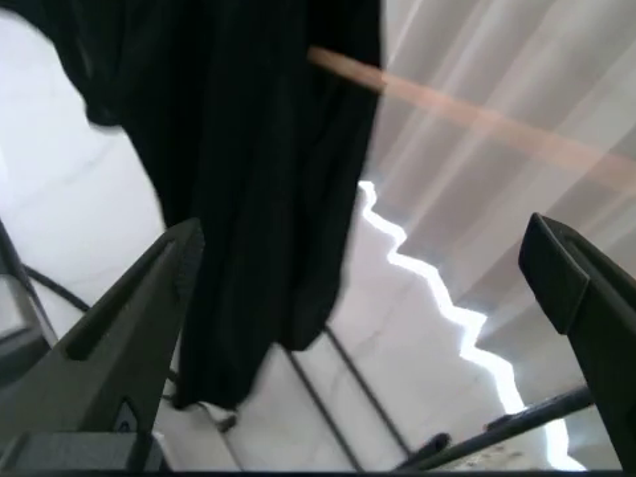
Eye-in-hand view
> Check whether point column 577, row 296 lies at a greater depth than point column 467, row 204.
no
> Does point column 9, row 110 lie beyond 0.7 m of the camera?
yes
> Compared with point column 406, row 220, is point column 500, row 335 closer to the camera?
yes
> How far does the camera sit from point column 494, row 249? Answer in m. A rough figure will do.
1.3
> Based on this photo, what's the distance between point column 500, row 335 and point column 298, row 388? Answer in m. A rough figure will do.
0.7
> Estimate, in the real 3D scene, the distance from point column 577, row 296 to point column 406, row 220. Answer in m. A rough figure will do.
1.4
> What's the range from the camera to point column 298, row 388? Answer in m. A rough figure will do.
1.1
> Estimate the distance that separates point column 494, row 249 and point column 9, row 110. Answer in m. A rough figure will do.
1.6
